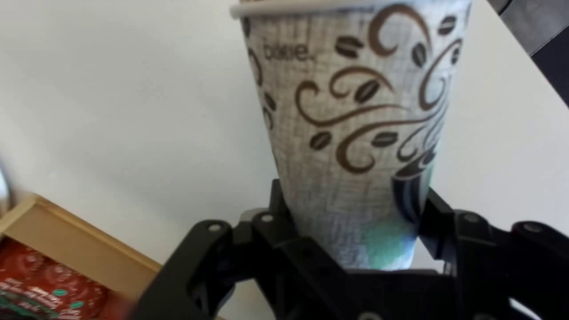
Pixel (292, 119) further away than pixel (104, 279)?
no

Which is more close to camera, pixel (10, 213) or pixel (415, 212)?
Pixel (415, 212) is nearer.

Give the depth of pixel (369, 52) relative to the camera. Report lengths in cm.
It's about 8.5 cm away.

